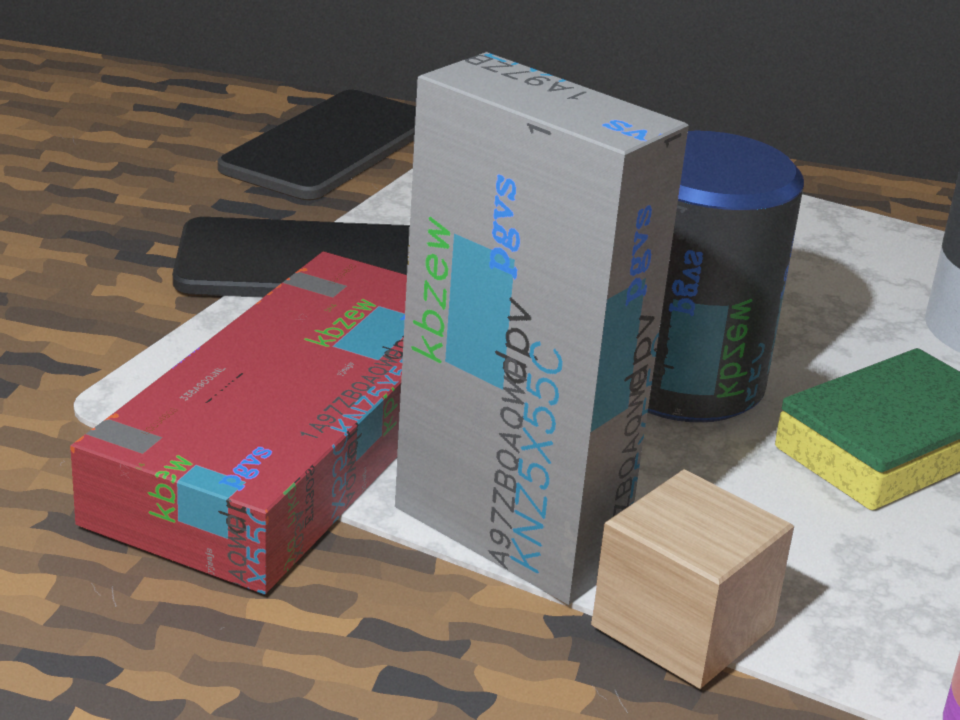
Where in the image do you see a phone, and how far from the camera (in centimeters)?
(323,145), 94.4 centimeters

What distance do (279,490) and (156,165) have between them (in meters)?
0.380

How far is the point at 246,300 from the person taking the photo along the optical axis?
2.600 ft

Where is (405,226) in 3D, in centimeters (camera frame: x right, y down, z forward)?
(-3.9, -6.9, 85.5)

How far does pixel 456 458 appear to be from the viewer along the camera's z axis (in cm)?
62.0

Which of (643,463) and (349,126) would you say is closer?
(643,463)

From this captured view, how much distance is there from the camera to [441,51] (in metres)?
1.250

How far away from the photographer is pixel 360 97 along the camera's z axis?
1011 mm

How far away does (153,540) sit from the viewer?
615 millimetres

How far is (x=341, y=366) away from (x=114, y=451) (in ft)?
0.346

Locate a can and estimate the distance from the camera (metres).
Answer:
(724, 277), 0.685 metres

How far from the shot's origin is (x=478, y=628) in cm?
59.9

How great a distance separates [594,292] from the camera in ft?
1.793

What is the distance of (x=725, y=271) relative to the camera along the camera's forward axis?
0.684 m

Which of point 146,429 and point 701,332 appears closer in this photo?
point 146,429

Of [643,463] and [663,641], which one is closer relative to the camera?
[663,641]

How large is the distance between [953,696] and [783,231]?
8.39 inches

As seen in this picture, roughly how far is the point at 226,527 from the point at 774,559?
0.195m

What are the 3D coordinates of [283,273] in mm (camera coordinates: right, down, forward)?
(-95, -42, 801)
